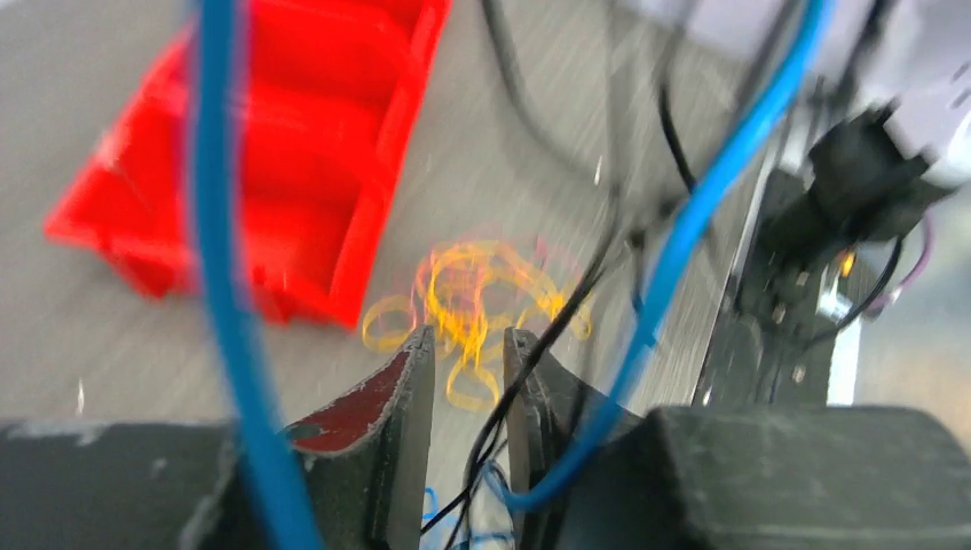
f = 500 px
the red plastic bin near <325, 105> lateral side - Left.
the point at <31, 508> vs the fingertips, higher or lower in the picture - Lower.
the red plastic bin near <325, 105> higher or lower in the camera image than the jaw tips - Higher.
